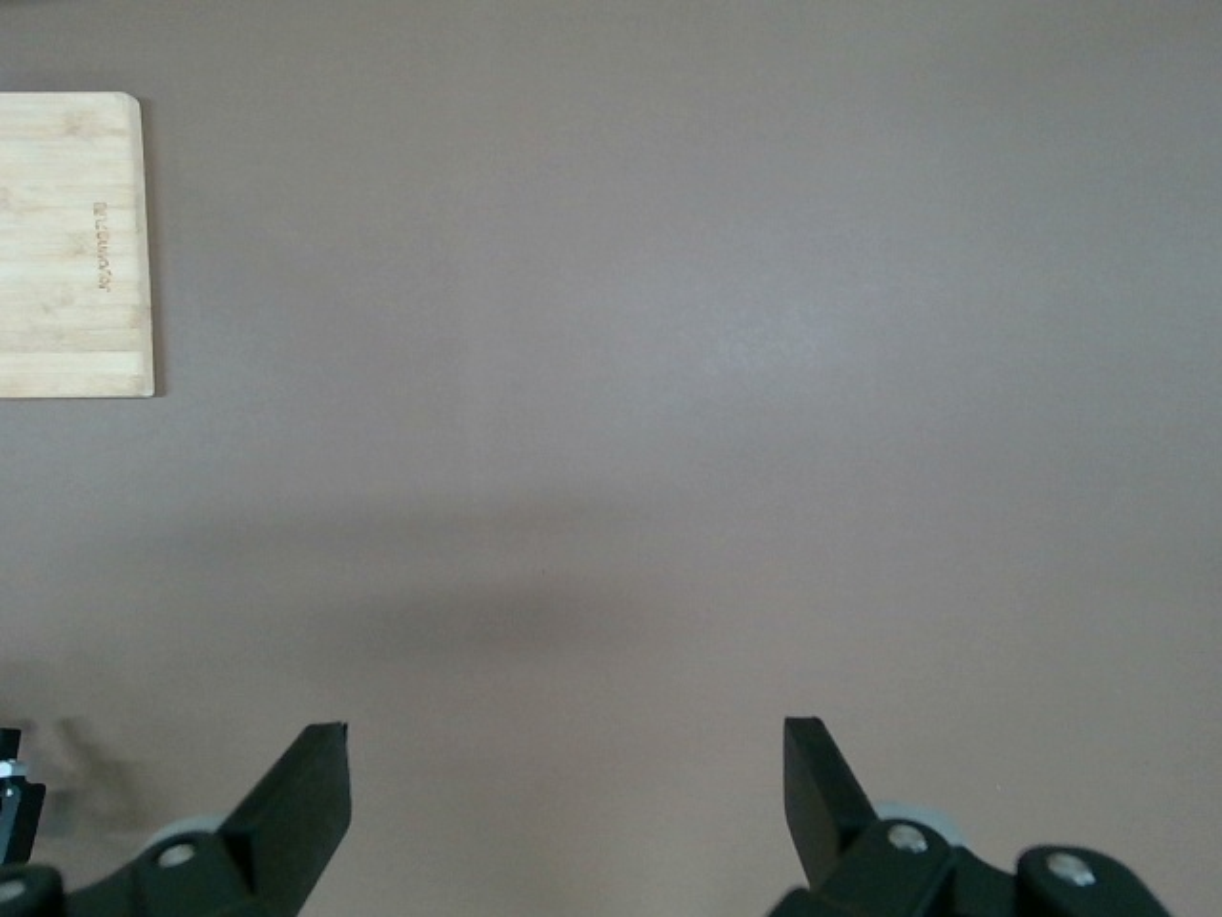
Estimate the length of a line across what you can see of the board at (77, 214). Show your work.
Physical size ≈ 23.9 cm
Opposite edges: (77, 94), (77, 396)
Size in the image = 396 − 94 = 302 px
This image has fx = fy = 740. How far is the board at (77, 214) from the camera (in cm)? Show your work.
Depth = focal length × physical size ÷ size in the image = 740 × 23.9 ÷ 302 = 58.6 cm
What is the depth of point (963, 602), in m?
0.609
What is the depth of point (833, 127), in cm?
58.3
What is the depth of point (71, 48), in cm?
59.0
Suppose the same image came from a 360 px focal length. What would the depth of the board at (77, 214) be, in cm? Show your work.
Depth = focal length × physical size ÷ size in the image = 360 × 23.9 ÷ 302 = 28.5 cm
